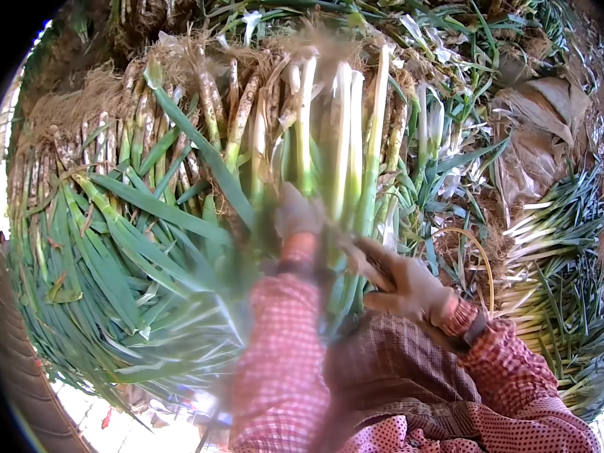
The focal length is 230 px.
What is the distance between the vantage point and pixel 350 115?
431mm

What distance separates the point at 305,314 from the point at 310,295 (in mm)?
29

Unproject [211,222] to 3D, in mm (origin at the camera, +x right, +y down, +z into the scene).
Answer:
(-195, -11, 474)

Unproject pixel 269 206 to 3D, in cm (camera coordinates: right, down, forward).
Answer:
(-7.2, -4.4, 50.4)

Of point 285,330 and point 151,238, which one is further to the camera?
point 151,238

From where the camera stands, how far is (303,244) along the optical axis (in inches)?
14.10

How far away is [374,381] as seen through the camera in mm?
351

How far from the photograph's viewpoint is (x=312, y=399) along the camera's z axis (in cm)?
20.1

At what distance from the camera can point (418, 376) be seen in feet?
1.041

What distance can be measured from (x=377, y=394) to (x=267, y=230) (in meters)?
0.404

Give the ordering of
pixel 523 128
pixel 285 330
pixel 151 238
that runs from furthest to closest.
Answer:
pixel 523 128 > pixel 151 238 > pixel 285 330

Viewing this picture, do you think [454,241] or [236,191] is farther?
[454,241]

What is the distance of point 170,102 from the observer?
0.385 meters

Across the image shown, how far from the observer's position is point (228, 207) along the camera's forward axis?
45.4 cm

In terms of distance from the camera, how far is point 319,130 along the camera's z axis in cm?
49.6

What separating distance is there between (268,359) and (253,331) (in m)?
0.044

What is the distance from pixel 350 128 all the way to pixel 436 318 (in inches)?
14.82

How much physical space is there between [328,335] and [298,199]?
1.021ft

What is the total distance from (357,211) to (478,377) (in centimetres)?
36.5

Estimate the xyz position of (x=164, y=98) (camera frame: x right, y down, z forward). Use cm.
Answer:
(-30.4, -27.5, 37.9)

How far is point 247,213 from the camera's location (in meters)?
0.469

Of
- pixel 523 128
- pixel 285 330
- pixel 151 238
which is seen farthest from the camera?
pixel 523 128
